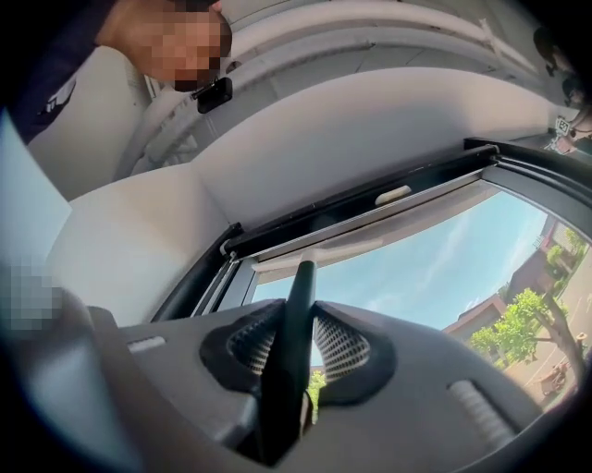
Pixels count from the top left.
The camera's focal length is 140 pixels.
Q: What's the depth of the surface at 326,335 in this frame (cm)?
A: 8.8 centimetres
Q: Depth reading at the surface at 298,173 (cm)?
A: 35.2 centimetres
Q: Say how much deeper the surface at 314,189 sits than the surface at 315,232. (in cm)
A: 9.0 centimetres
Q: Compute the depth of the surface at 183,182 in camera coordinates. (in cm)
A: 30.8 centimetres
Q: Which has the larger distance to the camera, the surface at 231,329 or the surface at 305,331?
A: The surface at 305,331
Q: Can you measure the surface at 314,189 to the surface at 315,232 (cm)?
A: 15.0 centimetres
